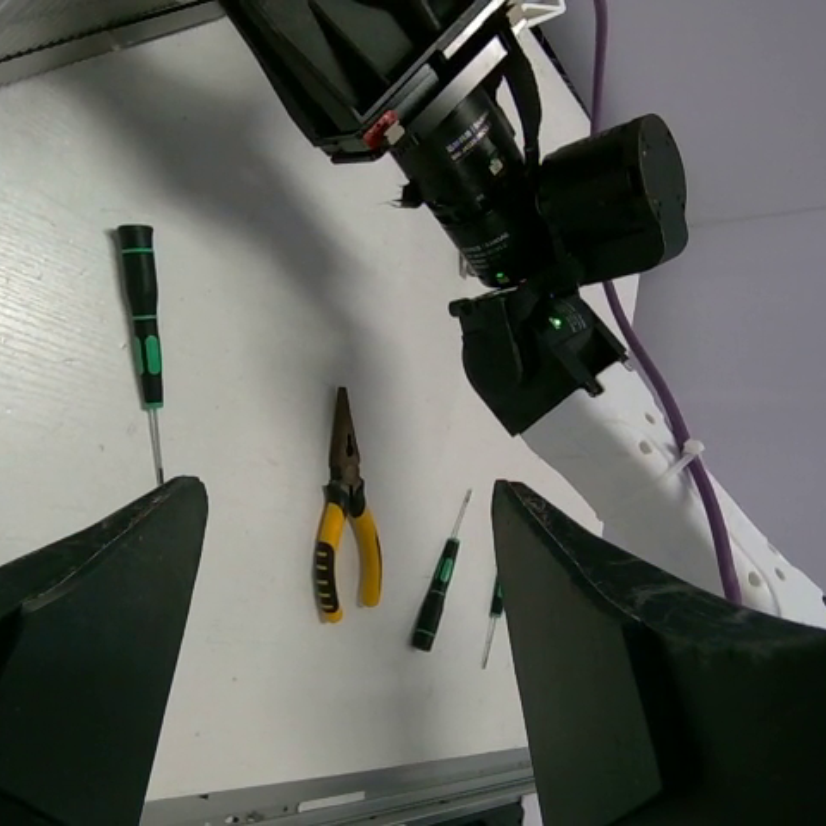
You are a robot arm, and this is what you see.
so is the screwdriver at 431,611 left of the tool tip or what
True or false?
False
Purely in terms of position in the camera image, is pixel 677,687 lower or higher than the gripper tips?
Lower
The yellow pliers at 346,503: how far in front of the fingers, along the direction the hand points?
178 mm
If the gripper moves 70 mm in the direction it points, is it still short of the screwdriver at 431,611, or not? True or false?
True
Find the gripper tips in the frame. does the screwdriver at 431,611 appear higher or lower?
Lower
